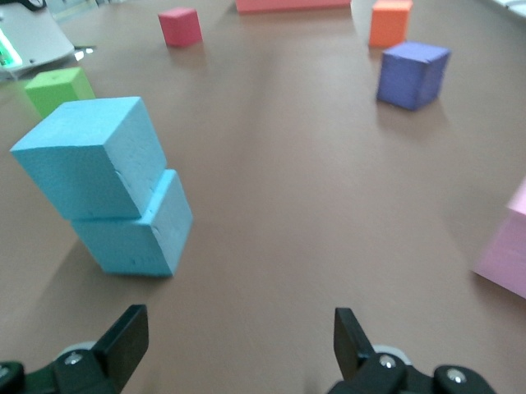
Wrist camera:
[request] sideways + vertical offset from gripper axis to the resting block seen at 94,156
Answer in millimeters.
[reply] 86 mm to the left, then 81 mm up
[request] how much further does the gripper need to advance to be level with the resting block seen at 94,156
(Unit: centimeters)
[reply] 2.6 cm
